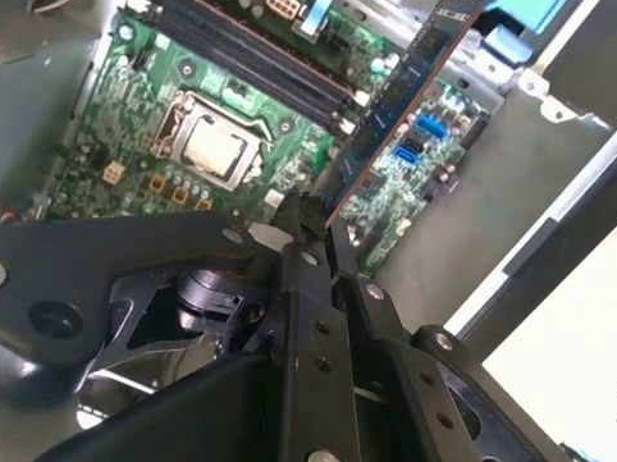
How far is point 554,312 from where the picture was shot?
44.2 cm

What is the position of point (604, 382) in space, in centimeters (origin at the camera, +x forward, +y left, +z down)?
(48.7, -28.6, 14.6)

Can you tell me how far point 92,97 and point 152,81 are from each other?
0.045m

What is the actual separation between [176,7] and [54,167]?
0.153 m

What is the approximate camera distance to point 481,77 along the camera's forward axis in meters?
0.353

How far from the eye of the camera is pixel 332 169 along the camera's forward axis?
163 mm

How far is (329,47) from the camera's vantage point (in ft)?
1.083

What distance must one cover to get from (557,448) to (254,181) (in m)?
0.302

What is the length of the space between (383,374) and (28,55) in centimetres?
24.3

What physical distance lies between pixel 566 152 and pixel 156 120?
257mm

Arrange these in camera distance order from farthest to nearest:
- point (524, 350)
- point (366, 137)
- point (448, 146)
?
point (524, 350) → point (448, 146) → point (366, 137)

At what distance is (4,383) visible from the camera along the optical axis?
0.204ft

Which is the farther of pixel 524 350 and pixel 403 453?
pixel 524 350

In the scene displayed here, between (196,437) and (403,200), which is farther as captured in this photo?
(403,200)

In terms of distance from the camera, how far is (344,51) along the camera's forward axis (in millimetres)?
331

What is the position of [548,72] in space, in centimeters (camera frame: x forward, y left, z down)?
(22.4, -10.5, -6.9)

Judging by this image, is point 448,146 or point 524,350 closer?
point 448,146

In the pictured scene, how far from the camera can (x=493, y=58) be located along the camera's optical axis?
0.198m

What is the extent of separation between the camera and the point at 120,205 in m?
0.371

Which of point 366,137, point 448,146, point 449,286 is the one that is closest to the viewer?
point 366,137

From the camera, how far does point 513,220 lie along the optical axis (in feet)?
0.918

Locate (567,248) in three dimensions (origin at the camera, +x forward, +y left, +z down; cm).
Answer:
(22.1, -11.2, 0.8)

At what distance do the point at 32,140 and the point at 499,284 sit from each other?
279 mm
